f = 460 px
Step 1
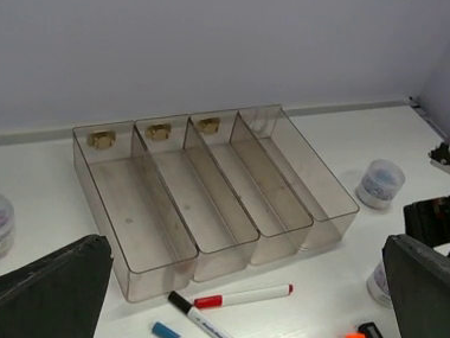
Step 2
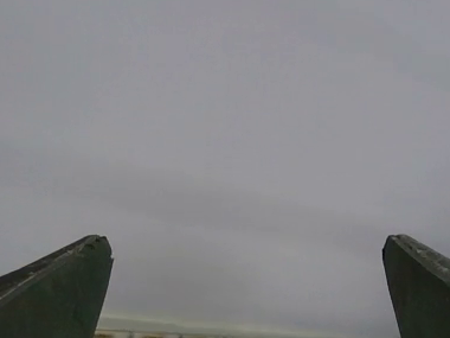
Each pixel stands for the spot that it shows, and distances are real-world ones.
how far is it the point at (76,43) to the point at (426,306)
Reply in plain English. About 53.7 cm apart.
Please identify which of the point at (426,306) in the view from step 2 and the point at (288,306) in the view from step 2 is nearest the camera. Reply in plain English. The point at (426,306) in the view from step 2 is nearer.
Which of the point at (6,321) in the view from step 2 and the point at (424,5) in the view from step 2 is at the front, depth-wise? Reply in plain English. The point at (6,321) in the view from step 2, by the look of it.
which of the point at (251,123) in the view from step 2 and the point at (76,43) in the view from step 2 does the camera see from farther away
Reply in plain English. It's the point at (251,123) in the view from step 2.
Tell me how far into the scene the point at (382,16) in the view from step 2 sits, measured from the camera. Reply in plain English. That's 60.2 cm.
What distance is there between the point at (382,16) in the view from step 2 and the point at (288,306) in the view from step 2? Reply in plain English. Roughly 55.6 cm.
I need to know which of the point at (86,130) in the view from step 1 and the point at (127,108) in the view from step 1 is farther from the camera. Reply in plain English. It's the point at (127,108) in the view from step 1.
